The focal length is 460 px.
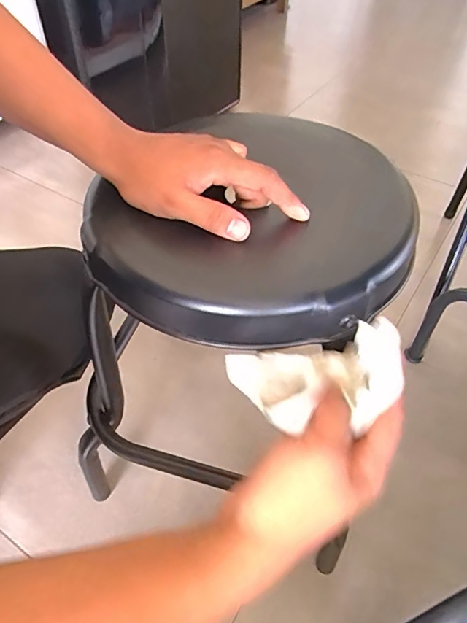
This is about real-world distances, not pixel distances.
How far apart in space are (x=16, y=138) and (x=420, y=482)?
1.30 m

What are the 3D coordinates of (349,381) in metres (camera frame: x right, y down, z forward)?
(0.078, 0.047, 0.310)

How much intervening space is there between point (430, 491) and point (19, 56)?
2.375 ft

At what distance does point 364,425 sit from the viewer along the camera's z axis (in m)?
0.30

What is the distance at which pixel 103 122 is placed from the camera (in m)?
0.37

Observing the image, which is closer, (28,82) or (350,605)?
(28,82)

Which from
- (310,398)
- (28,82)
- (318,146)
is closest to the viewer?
(310,398)

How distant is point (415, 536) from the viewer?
630 millimetres

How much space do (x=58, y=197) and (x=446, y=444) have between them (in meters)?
1.02

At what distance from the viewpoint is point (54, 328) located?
19.71 inches

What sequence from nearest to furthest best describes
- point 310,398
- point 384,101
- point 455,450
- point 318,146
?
1. point 310,398
2. point 318,146
3. point 455,450
4. point 384,101

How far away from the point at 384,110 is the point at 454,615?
1506 mm

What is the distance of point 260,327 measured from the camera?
1.068 feet

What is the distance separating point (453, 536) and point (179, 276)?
0.55 metres

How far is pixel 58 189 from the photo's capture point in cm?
118.1

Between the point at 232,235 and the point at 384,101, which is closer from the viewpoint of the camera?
the point at 232,235

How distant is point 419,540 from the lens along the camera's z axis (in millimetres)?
625

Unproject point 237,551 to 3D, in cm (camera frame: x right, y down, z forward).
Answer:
(0.2, 13.2, 25.2)

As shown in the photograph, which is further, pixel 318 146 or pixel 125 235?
pixel 318 146

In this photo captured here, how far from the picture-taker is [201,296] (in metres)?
0.33

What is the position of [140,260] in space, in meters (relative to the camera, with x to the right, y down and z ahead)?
(-0.070, -0.039, 0.347)

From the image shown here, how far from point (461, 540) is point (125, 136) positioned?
0.65 m

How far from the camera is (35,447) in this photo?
0.71 m
